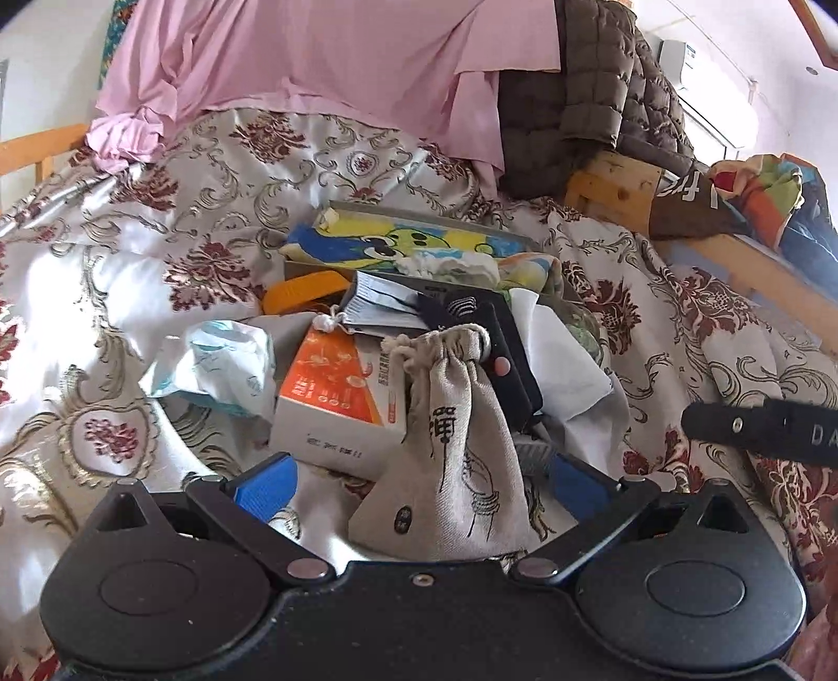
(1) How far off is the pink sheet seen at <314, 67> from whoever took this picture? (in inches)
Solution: Roughly 31.7 inches
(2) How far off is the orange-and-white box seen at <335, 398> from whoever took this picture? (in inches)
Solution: Roughly 8.8 inches
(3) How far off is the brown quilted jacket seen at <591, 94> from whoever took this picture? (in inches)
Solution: Roughly 24.9 inches
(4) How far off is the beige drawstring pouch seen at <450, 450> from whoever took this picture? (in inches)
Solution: Roughly 7.4 inches
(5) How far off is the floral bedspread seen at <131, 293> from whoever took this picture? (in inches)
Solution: Roughly 10.4 inches
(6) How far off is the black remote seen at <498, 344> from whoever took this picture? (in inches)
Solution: Roughly 9.7 inches
